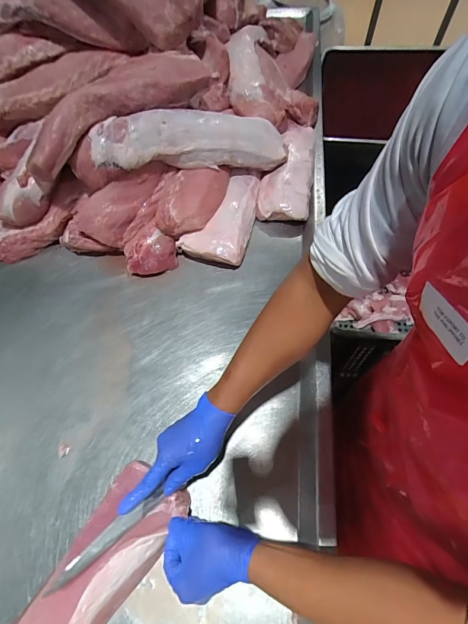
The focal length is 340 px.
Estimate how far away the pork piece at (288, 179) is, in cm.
81.5
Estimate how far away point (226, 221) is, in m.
0.723
